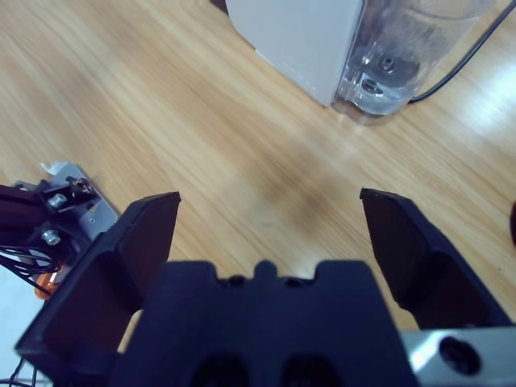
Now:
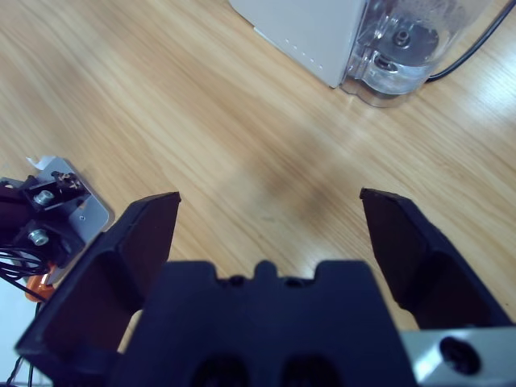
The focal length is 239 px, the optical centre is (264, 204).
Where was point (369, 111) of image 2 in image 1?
[358, 128]
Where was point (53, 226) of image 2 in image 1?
[65, 227]
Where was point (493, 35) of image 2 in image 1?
[471, 61]
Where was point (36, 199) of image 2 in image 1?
[50, 202]
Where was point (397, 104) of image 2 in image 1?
[383, 122]
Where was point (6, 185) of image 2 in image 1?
[21, 187]
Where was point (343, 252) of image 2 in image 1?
[333, 255]
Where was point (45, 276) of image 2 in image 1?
[54, 274]
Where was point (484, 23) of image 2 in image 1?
[464, 50]
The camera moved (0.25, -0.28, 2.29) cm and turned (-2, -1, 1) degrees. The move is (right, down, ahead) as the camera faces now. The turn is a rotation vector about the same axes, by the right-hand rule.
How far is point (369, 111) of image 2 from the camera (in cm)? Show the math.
In image 1: (358, 128)
Lens distortion: small
Without the rotation = (358, 128) rotated by (2, 1, -1) degrees = (363, 116)
Disparity in x = 363 - 369 = -6 px, too small to triangulate
Depth ≈ 25.3 cm
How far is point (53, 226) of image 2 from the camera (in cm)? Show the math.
In image 1: (65, 227)
Lens distortion: small
Without the rotation = (65, 227) rotated by (2, 1, -1) degrees = (73, 222)
Disparity in x = 73 - 53 = 20 px
Pixels from centre = 73 - 264 = -191 px
Depth = (focal length * move right - pixels from centre * move ahead) / disparity = (239 * 0.25 - (-191) * 2.29) / 20 = (59.75 - (-437.39)) / 20 = 497.14 / 20 = 24.9 cm
